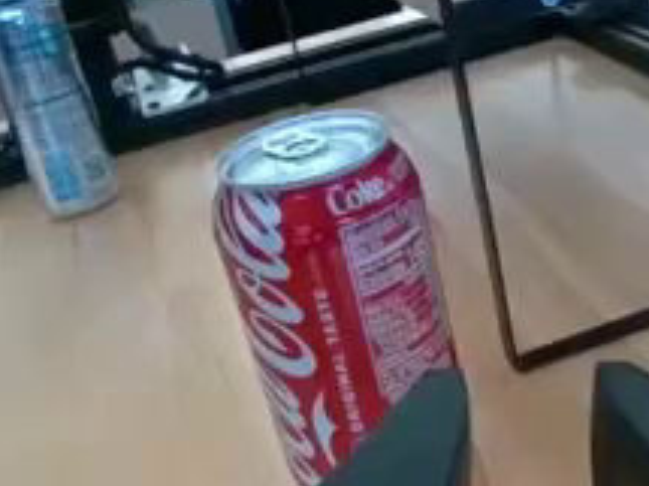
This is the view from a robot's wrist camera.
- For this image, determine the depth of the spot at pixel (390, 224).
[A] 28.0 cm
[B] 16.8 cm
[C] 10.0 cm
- [A] 28.0 cm
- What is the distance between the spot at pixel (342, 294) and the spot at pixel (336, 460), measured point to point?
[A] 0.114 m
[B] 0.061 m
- [B] 0.061 m
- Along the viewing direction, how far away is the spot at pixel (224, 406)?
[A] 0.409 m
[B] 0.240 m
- [A] 0.409 m
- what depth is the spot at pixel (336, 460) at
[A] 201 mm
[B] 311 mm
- [B] 311 mm
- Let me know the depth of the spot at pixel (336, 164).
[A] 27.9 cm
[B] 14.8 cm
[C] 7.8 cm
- [A] 27.9 cm
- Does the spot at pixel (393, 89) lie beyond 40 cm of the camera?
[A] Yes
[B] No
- [A] Yes
